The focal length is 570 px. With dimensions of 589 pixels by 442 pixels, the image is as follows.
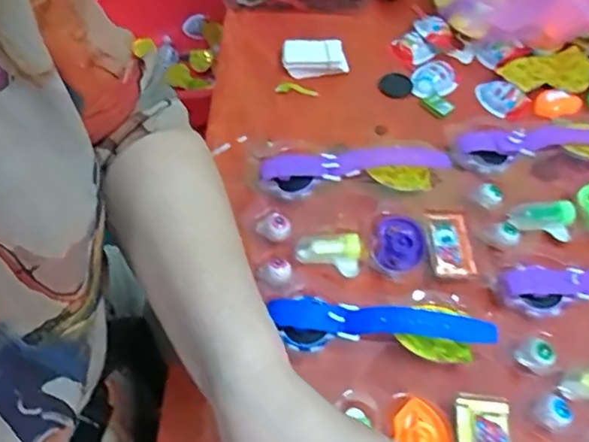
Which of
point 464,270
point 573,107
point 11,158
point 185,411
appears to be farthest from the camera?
point 573,107

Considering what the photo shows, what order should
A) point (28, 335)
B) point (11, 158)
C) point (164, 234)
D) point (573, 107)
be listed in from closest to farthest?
point (11, 158)
point (28, 335)
point (164, 234)
point (573, 107)

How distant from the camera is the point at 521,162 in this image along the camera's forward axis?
46.3cm

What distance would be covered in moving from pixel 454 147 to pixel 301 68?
166 millimetres

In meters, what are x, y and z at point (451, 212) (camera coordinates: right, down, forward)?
(0.118, -0.007, 0.431)

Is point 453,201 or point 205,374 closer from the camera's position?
point 205,374

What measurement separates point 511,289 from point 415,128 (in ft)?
0.551

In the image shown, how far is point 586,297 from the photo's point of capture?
39.1 cm

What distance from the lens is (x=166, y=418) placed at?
35.3cm

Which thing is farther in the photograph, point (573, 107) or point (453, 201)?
point (573, 107)

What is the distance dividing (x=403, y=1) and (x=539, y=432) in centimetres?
45.7

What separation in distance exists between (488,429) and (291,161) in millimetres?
233

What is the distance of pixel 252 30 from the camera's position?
1.929 feet

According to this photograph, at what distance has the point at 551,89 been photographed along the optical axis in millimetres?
525

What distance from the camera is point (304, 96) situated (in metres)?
0.529

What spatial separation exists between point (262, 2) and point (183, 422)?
0.436m

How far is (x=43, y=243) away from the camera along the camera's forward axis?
9.90 inches

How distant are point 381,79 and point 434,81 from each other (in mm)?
50

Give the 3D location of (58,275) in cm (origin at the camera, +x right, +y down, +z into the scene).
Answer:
(-10.9, 2.5, 26.3)

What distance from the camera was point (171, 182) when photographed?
31.7 centimetres

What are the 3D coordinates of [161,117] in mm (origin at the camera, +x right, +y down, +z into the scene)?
(-80, -62, 345)

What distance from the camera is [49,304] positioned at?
0.267 m

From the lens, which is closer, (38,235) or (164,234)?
(38,235)
